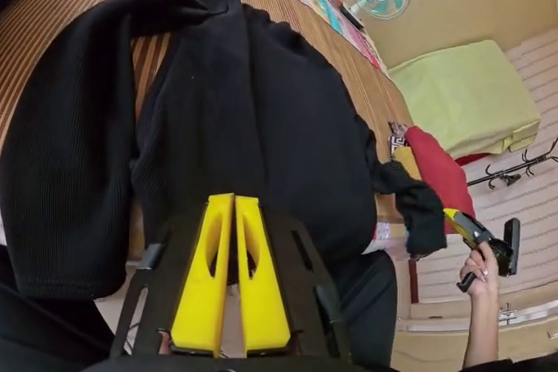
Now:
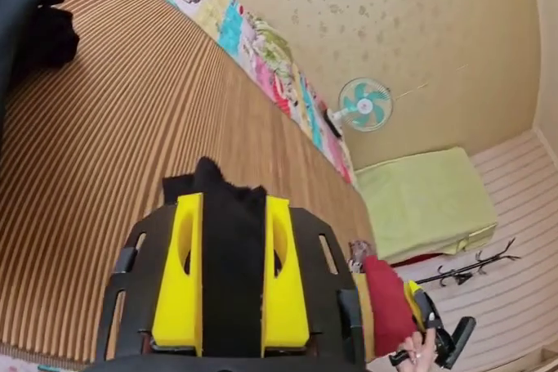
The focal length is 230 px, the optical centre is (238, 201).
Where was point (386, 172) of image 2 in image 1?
[419, 68]
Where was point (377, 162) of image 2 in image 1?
[408, 58]
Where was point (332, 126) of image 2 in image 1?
[352, 18]
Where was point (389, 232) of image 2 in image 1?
[431, 130]
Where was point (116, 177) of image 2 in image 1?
hidden
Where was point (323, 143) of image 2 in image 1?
[342, 29]
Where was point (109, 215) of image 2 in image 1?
hidden
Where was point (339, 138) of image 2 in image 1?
[361, 29]
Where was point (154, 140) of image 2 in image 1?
hidden
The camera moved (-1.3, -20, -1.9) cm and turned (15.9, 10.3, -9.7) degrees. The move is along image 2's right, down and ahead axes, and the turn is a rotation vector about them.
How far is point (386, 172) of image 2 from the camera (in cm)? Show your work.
Same point in image 1: (419, 68)
Lens distortion: too large to triangulate
Estimated depth ~ 253.9 cm
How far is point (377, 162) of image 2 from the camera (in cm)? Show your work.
Same point in image 1: (408, 58)
Lens distortion: too large to triangulate
Estimated depth ~ 258.0 cm
